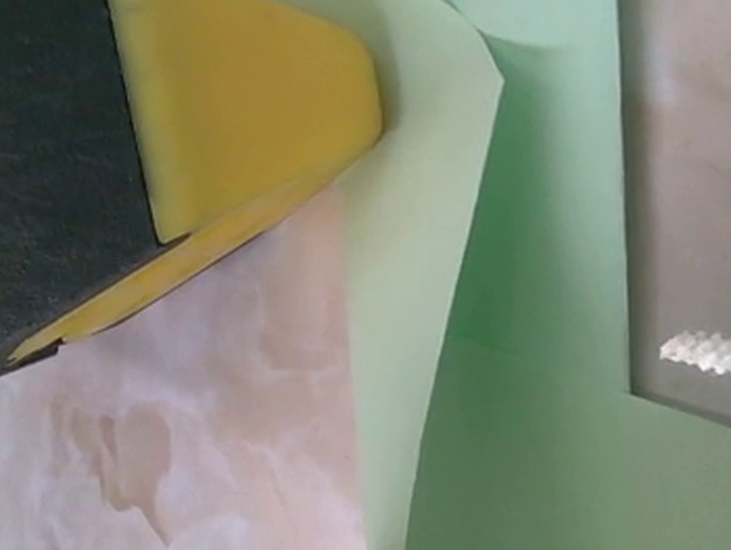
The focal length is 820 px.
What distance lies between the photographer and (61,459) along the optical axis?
0.730 feet

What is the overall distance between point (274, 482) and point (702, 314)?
85 mm

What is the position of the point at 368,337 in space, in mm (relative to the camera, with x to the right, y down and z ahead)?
(1, 10, 124)

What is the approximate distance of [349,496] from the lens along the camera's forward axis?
0.419ft

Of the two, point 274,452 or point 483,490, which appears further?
point 274,452

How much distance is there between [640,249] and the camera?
0.092 meters

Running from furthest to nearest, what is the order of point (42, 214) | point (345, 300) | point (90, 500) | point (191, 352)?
point (90, 500) → point (191, 352) → point (345, 300) → point (42, 214)

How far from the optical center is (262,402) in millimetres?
150

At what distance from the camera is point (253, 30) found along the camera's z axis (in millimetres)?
99

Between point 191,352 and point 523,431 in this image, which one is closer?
point 523,431

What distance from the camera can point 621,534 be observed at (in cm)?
8.7

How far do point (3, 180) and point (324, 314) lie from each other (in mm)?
63

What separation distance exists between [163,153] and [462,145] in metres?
0.041

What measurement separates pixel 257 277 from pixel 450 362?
0.187ft

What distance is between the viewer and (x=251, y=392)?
153 millimetres

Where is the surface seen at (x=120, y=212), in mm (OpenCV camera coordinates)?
(-25, -6, 87)

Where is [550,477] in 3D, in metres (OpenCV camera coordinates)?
(0.022, 0.024, 0.095)

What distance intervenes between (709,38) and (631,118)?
0.012m

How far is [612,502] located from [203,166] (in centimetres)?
5.8

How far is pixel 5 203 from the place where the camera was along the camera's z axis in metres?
0.084

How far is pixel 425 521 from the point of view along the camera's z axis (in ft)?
0.353

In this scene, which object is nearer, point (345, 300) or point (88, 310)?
point (88, 310)

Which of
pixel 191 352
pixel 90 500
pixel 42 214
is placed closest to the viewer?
pixel 42 214
